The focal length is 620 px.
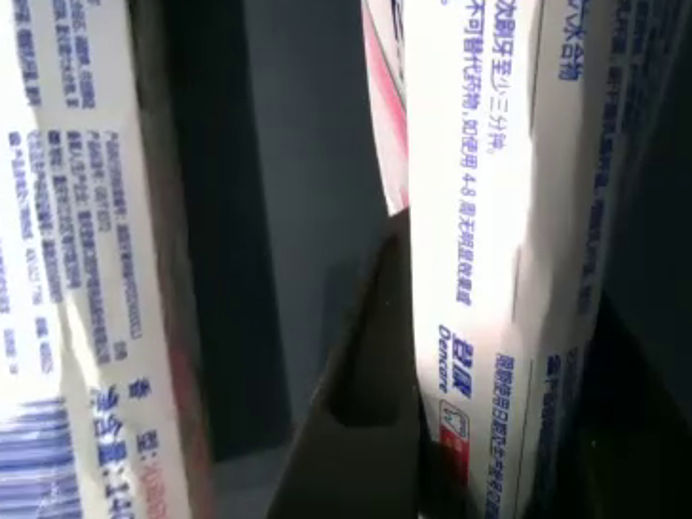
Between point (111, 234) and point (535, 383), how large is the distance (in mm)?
86

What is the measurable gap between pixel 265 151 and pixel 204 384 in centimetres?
7.0

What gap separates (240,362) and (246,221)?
4.2 cm

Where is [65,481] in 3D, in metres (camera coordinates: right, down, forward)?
(-0.050, 0.040, 0.120)

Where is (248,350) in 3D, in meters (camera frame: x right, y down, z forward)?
(-0.028, 0.027, 0.190)

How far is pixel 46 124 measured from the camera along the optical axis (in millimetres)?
116

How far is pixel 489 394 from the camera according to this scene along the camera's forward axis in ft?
0.225

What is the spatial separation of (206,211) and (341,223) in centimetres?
3.9

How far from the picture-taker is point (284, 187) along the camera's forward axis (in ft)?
0.621

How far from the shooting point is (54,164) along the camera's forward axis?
116 mm

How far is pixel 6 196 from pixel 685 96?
213mm

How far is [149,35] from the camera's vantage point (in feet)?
0.497

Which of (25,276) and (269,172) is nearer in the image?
(25,276)

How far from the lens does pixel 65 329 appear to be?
0.386 feet

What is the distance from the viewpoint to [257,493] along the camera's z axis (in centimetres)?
19.3

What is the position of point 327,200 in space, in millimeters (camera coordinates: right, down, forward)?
(-5, -18, 191)

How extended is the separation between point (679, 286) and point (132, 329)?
0.189 m

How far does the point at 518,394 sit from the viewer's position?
6.7cm

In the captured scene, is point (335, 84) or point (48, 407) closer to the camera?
point (48, 407)

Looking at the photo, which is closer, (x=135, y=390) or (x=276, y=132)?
(x=135, y=390)

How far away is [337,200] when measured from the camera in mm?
192
